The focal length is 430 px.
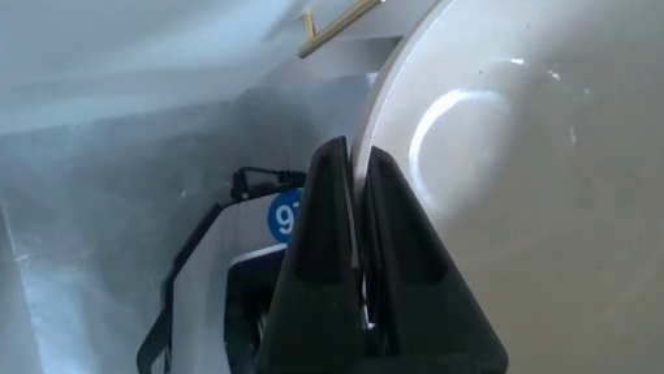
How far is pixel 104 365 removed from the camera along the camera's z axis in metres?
0.866

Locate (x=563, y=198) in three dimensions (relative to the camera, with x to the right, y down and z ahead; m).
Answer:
(0.088, 0.004, 0.163)

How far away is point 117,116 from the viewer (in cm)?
79.4

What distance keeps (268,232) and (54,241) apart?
17.10 inches

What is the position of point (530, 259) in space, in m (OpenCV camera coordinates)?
(0.077, 0.028, 0.165)

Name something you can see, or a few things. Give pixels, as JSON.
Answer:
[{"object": "brass handle", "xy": [349, 20]}]

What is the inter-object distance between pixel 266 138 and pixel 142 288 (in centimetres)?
41.0

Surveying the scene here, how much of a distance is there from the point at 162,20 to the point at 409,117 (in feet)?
0.790

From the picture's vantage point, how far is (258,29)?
1.266ft

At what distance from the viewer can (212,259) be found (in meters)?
0.683

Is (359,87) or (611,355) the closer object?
(611,355)

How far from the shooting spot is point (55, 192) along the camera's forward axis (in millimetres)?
768

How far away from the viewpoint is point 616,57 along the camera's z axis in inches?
5.69

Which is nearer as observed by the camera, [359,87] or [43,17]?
[43,17]

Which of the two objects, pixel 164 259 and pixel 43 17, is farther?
pixel 164 259

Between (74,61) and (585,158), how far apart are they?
0.403m

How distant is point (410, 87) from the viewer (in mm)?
133

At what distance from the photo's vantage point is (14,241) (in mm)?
746
